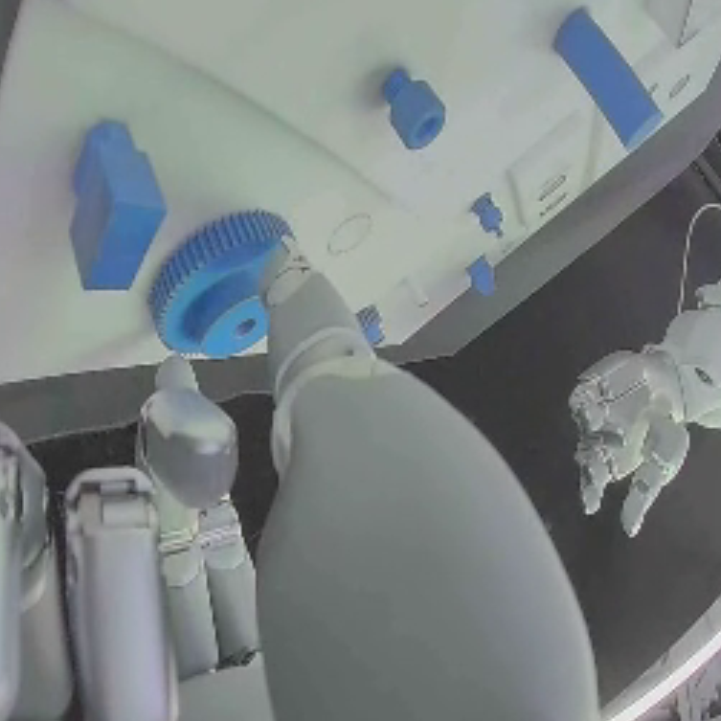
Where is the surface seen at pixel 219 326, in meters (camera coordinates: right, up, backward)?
(-0.047, 0.010, -0.126)

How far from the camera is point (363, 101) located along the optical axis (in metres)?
0.096

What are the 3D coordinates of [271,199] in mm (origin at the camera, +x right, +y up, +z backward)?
(-29, 44, -126)

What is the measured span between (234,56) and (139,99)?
0.024 metres

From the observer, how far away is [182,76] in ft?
0.240

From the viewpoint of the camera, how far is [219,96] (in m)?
0.084

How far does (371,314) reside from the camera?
0.267 m

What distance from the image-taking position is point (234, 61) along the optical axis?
0.067 m

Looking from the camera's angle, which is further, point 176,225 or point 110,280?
point 176,225

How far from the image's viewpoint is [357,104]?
0.095 metres

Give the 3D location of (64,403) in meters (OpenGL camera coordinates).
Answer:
(-0.139, -0.012, -0.147)

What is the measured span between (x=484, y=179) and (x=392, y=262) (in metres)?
0.066

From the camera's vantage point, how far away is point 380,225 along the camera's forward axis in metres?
0.185

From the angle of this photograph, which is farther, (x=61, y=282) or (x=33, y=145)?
(x=61, y=282)

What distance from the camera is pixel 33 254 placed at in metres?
0.079

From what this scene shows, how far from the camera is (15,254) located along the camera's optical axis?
2.95 inches

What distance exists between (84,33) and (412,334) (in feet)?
1.292

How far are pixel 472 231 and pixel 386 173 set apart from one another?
155 millimetres

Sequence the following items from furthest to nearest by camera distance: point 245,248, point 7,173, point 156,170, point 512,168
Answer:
point 512,168
point 245,248
point 156,170
point 7,173

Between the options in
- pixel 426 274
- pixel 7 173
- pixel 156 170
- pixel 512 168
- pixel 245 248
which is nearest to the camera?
pixel 7 173

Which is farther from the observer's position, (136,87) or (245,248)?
(245,248)

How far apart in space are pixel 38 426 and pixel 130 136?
0.143 metres

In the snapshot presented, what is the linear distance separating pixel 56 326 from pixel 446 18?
0.138m
